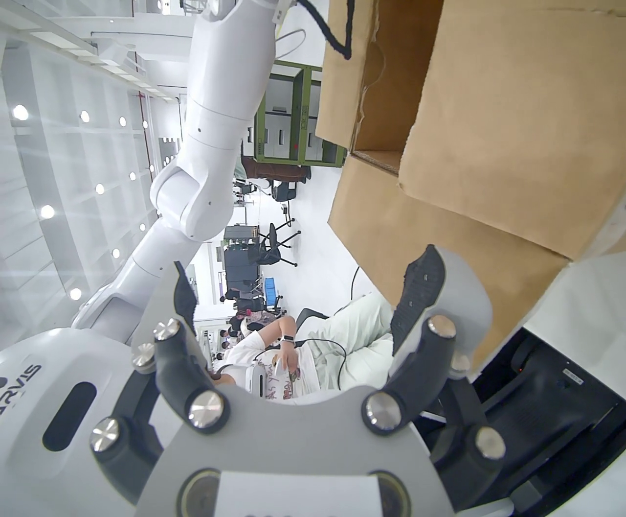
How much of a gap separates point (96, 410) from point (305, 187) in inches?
120.55

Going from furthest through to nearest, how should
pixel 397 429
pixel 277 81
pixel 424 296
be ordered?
pixel 277 81 > pixel 424 296 > pixel 397 429

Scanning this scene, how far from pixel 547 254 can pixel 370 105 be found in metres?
0.296

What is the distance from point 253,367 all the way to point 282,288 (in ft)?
11.697

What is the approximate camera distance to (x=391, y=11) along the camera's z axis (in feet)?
0.890

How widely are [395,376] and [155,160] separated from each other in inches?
305.06

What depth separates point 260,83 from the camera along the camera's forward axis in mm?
279

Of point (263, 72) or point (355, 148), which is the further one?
point (355, 148)

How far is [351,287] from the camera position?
6.660 feet

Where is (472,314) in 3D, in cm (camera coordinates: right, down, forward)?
(5.6, 2.1, 7.5)

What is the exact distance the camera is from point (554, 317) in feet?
0.806

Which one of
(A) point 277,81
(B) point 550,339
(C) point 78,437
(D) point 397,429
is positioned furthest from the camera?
(A) point 277,81

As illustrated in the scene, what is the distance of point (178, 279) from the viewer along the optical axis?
0.330 feet

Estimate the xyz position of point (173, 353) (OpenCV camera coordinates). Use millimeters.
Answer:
(-41, 32, 71)

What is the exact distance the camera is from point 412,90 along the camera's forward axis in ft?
1.074

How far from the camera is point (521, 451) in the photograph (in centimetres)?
45.7

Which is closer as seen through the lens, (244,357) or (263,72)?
(263,72)

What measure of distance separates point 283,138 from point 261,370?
1.666m

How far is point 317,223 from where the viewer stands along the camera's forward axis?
2.750m

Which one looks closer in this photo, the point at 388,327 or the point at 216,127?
the point at 216,127

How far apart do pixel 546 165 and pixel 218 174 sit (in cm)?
35.1

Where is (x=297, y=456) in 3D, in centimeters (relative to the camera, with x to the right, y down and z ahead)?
(-0.2, 4.6, 5.0)

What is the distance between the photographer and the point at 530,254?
5.31 inches
